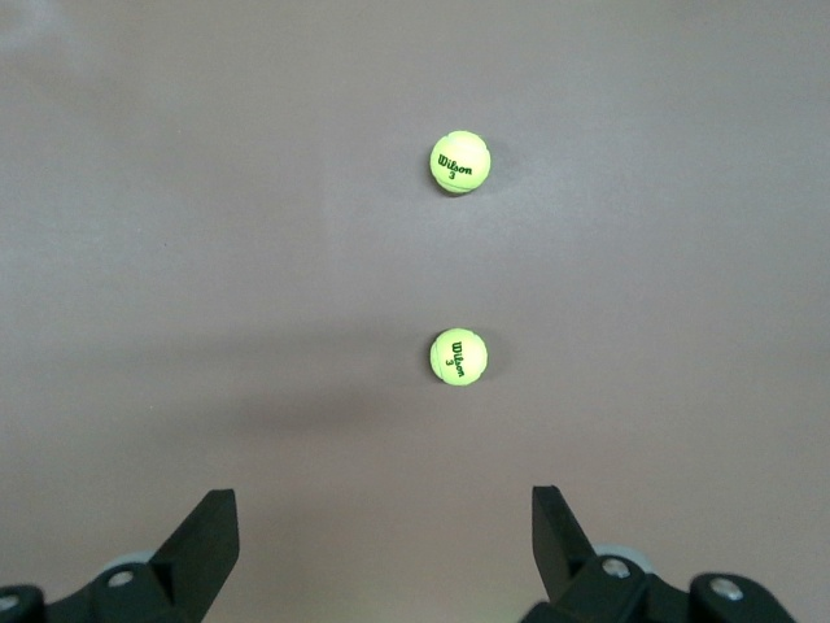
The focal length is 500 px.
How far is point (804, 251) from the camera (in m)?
0.631
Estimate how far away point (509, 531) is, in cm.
67.8
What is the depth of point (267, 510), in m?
0.672
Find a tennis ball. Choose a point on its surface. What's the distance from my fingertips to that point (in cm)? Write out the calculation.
Where the fingertips would meet: at (385, 496), depth ≈ 16.4 cm
Tennis ball: at (459, 161), depth ≈ 56.1 cm
Ahead = object depth − fingertip depth = 56.1 − 16.4 = 39.7 cm
Right of the fingertips ≈ 5.7 cm
Down from the fingertips ≈ -23.0 cm
Straight-line distance = √(ahead² + right² + down²) = √(39.7² + 5.7² + (-23.0)²) = 46.2 cm
